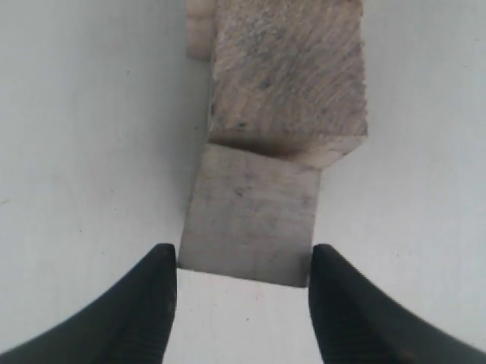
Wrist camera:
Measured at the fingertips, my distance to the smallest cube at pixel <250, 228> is 1.7 cm.
